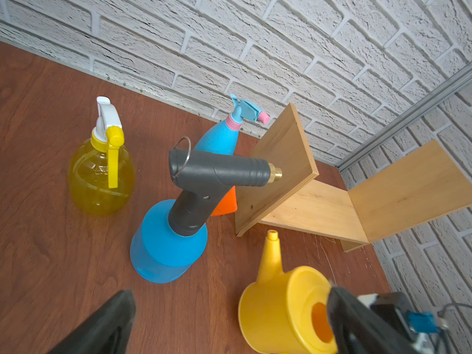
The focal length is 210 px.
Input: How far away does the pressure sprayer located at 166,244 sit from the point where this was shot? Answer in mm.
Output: around 255 mm
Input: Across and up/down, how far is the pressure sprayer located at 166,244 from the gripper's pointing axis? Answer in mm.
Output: 82 mm to the left, 94 mm down
